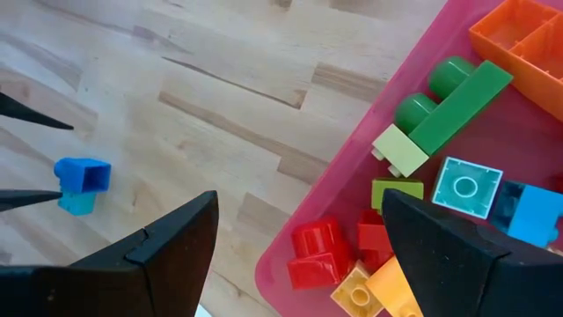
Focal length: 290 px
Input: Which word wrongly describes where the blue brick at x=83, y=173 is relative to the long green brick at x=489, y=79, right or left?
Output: Right
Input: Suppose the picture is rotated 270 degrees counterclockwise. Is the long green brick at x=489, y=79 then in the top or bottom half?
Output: Bottom
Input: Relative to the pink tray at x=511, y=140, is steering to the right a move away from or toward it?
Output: Toward
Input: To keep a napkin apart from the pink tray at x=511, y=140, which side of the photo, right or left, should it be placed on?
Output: Left
